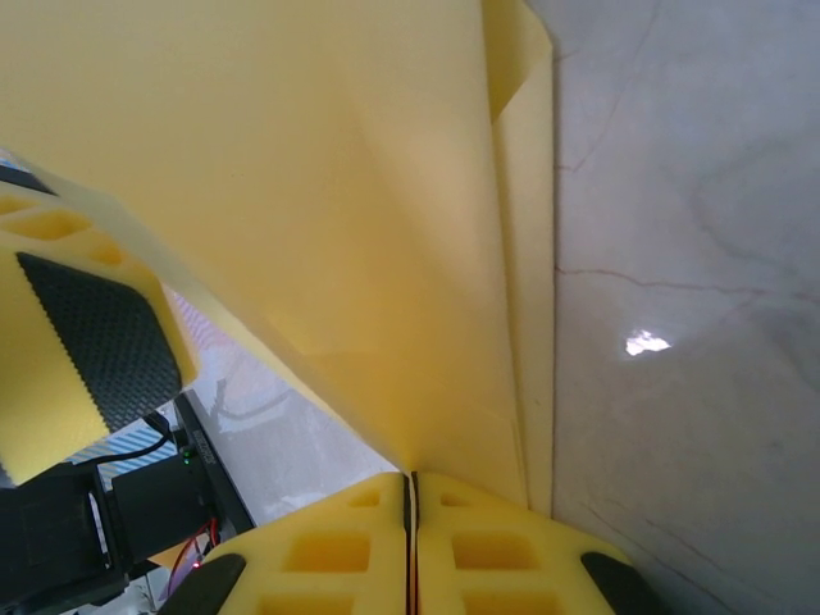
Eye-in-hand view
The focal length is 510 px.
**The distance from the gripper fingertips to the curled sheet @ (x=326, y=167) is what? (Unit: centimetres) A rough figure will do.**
About 6 cm.

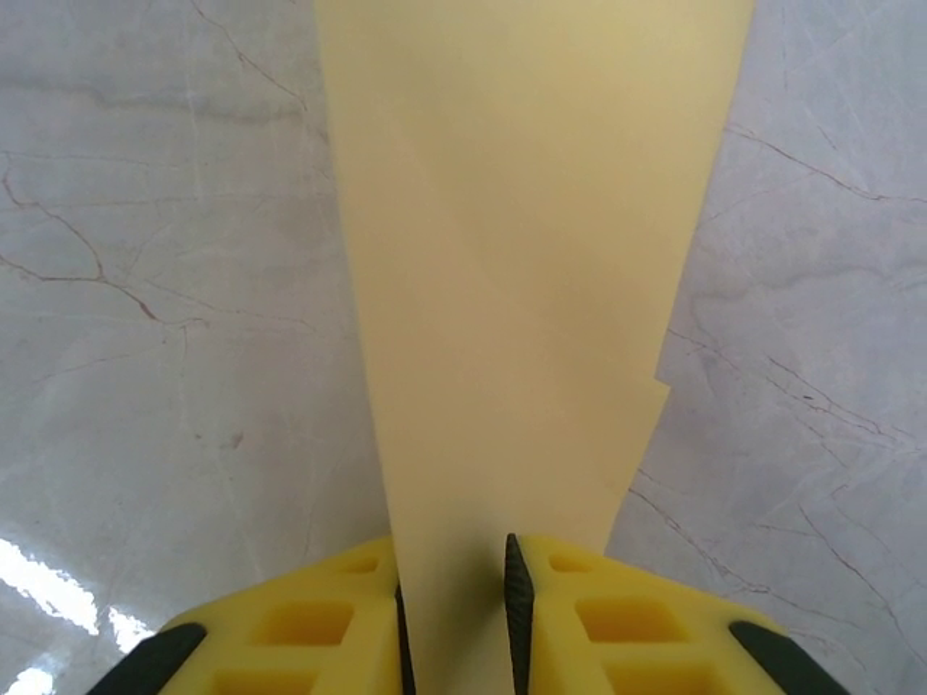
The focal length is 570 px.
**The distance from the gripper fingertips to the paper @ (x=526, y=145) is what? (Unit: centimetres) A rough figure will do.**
About 8 cm.

